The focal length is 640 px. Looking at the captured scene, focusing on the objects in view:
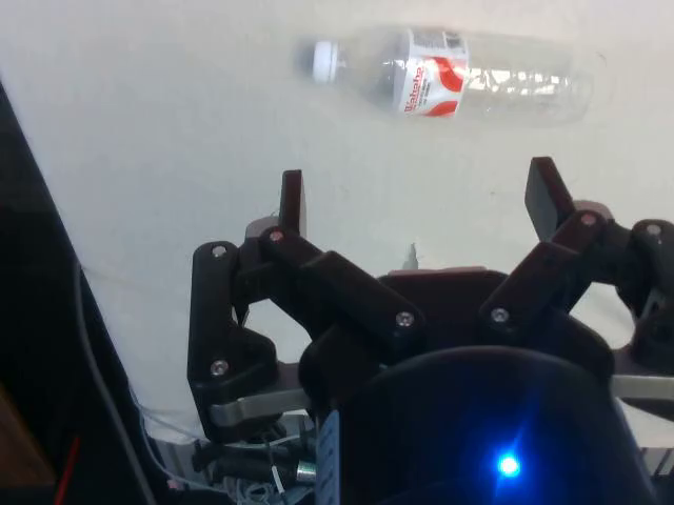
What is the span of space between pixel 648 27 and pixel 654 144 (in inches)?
4.81

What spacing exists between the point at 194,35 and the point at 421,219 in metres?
0.291

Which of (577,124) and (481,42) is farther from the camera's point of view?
(577,124)

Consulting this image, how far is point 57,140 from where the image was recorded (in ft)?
2.012

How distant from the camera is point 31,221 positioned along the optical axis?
148.9 centimetres

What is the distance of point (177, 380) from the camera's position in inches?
34.44

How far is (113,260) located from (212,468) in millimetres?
449

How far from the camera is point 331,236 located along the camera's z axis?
0.699 metres

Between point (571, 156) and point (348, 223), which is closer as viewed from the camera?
point (571, 156)

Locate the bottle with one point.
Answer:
(463, 76)

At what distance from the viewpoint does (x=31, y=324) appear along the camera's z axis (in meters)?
1.674

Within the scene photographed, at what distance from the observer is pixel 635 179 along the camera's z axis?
649 millimetres

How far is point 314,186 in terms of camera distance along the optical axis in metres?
0.654

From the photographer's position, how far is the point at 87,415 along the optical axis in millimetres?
1836

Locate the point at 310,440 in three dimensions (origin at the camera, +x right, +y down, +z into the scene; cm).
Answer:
(-4.3, 26.4, 95.8)

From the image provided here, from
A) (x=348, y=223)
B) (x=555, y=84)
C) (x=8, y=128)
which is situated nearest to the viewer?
(x=555, y=84)

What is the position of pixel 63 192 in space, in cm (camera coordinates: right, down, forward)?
(-27.9, -7.3, 65.6)

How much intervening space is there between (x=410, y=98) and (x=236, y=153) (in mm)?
193
